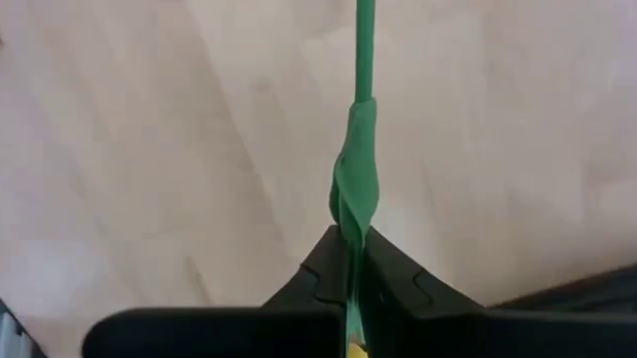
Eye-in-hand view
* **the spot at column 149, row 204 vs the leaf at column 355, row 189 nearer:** the leaf at column 355, row 189
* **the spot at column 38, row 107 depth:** 179 millimeters
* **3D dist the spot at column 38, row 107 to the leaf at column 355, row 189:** 186 millimeters
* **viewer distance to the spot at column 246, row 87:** 179 millimeters
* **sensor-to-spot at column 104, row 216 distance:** 199 millimeters
